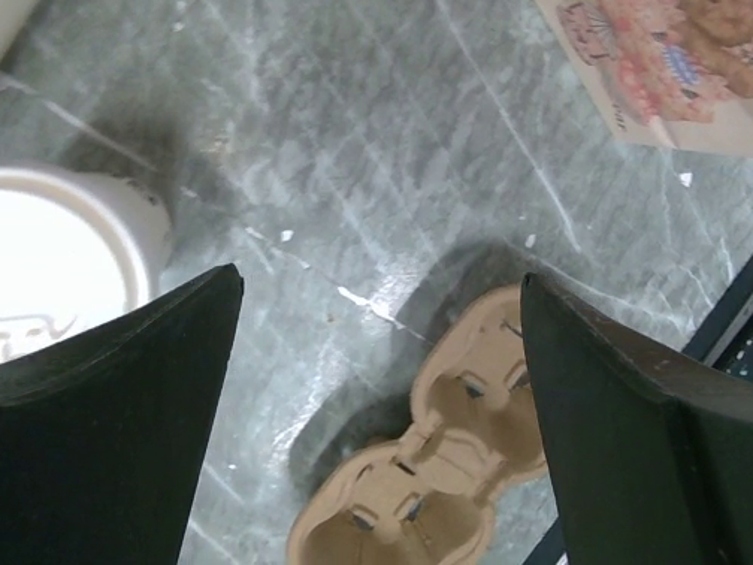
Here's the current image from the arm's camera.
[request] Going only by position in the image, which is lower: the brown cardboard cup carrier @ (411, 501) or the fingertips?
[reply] the brown cardboard cup carrier @ (411, 501)
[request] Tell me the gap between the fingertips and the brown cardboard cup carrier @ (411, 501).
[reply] roughly 26.7 centimetres
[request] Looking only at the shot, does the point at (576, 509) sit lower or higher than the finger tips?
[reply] lower
